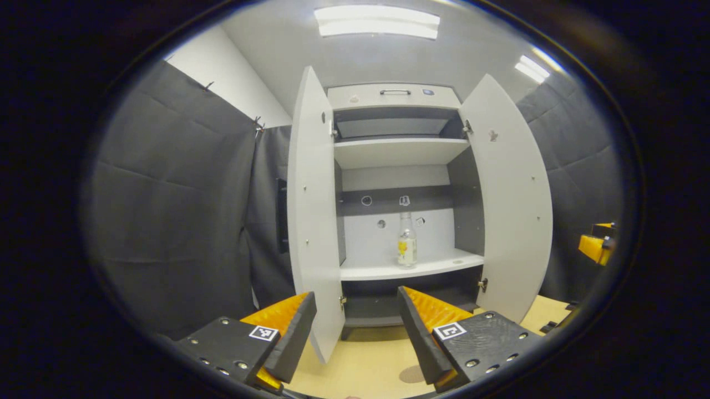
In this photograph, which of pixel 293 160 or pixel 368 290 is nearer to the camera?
pixel 293 160

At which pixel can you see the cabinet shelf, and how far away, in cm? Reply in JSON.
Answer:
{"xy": [418, 270], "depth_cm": 50.2}

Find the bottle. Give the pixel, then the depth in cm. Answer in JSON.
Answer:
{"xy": [406, 241], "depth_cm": 52.8}

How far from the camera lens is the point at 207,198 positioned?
27.83 inches

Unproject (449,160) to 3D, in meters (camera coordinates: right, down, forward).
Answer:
(0.443, -0.219, 0.716)

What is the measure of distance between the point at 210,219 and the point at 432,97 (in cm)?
121.7

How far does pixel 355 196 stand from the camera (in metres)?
0.80

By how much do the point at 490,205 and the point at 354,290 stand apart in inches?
26.63

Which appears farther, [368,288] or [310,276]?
[368,288]

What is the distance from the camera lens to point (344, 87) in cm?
56.8

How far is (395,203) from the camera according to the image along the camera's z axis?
77.8 centimetres

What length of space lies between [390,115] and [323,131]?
0.33 m

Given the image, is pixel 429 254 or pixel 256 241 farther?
pixel 256 241

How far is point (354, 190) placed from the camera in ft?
2.63

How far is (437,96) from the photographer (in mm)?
518

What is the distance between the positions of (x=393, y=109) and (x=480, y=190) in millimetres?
452

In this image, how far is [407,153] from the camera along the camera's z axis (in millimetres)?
646

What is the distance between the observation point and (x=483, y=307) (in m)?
0.38

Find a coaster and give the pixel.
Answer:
[411, 374]

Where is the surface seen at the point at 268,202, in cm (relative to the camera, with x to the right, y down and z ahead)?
(-56.1, 0.0, 107.5)
